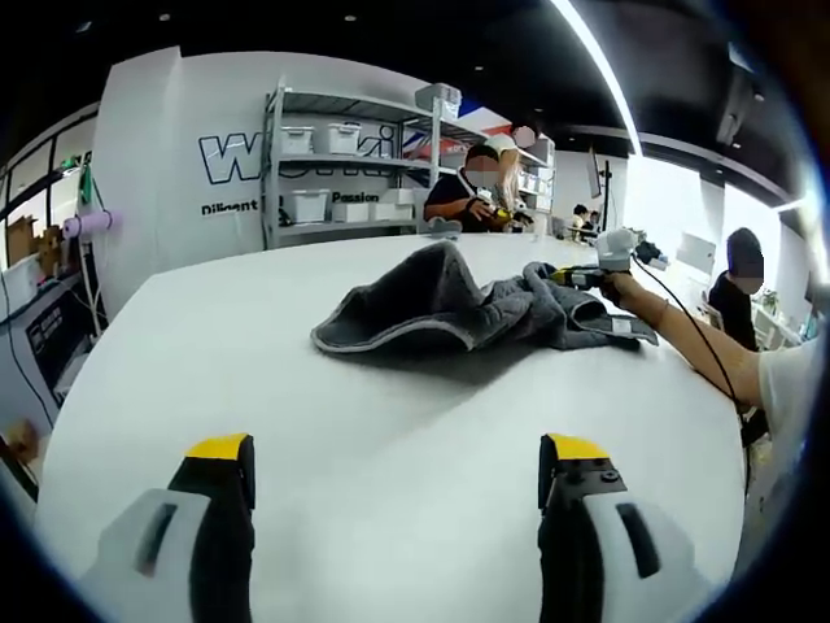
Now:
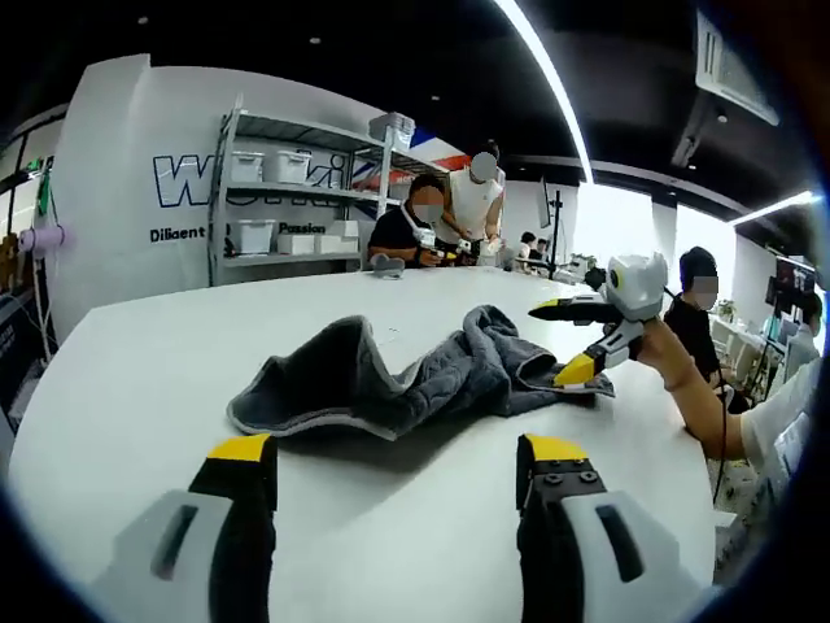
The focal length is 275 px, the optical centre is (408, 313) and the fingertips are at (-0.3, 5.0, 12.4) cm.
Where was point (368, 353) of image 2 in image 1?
[455, 263]
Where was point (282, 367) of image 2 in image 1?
[363, 296]
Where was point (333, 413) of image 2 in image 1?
[419, 320]
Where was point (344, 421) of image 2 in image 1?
[430, 325]
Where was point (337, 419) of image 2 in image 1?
[424, 325]
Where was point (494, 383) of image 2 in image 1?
[553, 316]
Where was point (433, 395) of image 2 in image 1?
[504, 310]
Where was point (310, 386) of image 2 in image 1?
[393, 305]
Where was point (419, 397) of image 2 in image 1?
[493, 310]
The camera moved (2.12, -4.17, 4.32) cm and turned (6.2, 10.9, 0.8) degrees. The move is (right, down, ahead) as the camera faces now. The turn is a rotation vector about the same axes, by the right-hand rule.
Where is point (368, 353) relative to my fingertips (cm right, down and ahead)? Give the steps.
Same point in image 1: (455, 263)
Lens distortion: small
With the camera's turn undone = (455, 263) rotated by (-6.2, -10.9, -0.8) degrees = (401, 294)
Parallax in y = 294 − 353 = -59 px
Pixels from centre = 294 − 313 = -19 px
Depth = (focal length × move down − pixels from centre × move ahead) ÷ parallax = (275 × (-4.17) − (-19) × 4.32) ÷ (-59) = (-1146.75 − (-82.08)) ÷ (-59) = -1064.67 ÷ (-59) = 18.0 cm
Right of the camera = (x − centre x) × depth ÷ focal length = (368 − 408) × 18.0 ÷ 275 = -2.6 cm
Down from the camera = (y − centre y) × depth ÷ focal length = (353 − 313) × 18.0 ÷ 275 = 2.6 cm
Offset = (right, down, depth) − fingertips = (-2.6, 2.6, 18.0) − (-0.3, 5.0, 12.4) = (-2.3, -2.4, 5.6) cm
Would closing now pinch that exact spot? no
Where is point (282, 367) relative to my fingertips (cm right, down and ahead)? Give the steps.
Same point in image 1: (363, 296)
Lens distortion: too large to triangulate
Depth ≈ 26.5 cm
Right of the camera ≈ -13.4 cm
Down from the camera ≈ 5.7 cm
Offset = (right, down, depth) − fingertips = (-13.4, 5.7, 26.5) − (-0.3, 5.0, 12.4) = (-13.1, 0.7, 14.1) cm
Would closing now pinch that exact spot? no
